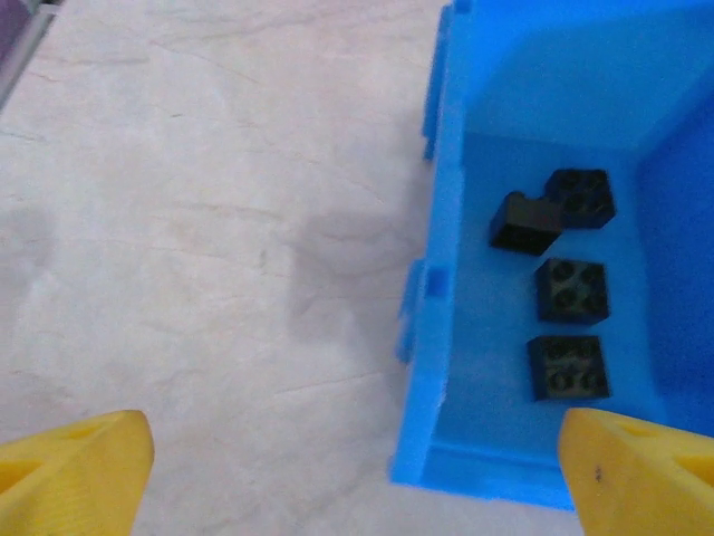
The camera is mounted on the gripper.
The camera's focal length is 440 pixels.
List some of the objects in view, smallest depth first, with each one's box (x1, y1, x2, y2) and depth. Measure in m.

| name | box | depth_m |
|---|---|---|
| black toy brick | [528, 336, 610, 400] | 0.224 |
| black toy brick | [536, 258, 609, 325] | 0.238 |
| black toy brick | [490, 192, 561, 256] | 0.243 |
| black toy brick | [546, 169, 616, 229] | 0.262 |
| blue plastic bin | [392, 0, 714, 508] | 0.274 |

